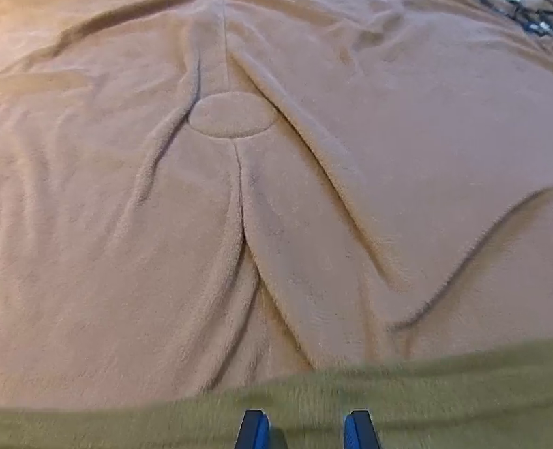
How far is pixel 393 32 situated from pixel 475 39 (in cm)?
9.8

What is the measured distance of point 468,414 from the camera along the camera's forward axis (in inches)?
4.87

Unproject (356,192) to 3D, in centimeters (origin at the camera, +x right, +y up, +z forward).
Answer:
(3.8, 1.6, 19.9)

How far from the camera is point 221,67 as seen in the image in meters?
0.28

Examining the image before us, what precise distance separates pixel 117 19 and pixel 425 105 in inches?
11.24

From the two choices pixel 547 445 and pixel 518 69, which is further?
pixel 518 69

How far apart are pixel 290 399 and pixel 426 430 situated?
1.87 inches

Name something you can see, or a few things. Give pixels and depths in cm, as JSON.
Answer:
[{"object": "orange blanket", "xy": [232, 182], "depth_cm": 20.1}]

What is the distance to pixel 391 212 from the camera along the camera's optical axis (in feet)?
0.63

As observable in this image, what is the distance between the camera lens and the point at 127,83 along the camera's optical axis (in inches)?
10.61

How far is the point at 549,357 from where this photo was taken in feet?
0.45

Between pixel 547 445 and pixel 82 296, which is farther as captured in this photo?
pixel 82 296

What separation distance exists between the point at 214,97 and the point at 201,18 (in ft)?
0.46

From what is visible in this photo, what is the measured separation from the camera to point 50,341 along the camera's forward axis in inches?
5.63

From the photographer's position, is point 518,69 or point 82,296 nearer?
point 82,296

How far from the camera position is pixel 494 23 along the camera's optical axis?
0.41m

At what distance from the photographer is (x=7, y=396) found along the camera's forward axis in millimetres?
126

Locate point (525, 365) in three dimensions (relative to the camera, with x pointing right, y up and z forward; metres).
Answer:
(0.098, -0.051, 0.136)
